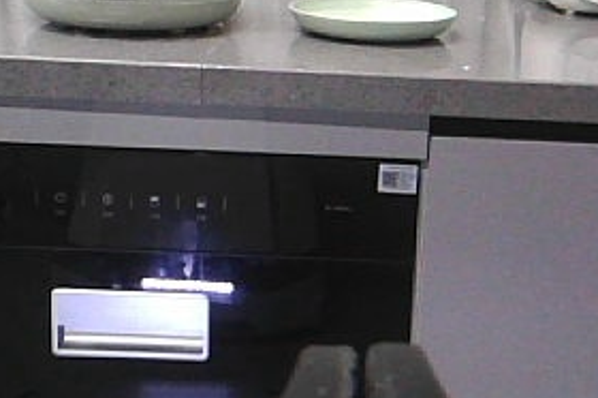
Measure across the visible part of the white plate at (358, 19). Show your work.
Real size ≈ 17.7 cm
Edges: (297, 19), (453, 19)
Apparent size = 453 - 297 = 156 px
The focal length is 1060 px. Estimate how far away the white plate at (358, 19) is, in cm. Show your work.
Distance = focal length · real size / apparent size = 1060 · 17.7 / 156 = 120.3 cm
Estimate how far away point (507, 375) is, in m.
1.136
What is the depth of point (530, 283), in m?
1.105
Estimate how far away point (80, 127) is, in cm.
105.2
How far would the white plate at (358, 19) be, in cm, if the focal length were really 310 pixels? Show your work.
Distance = focal length · real size / apparent size = 310 · 17.7 / 156 = 35.2 cm
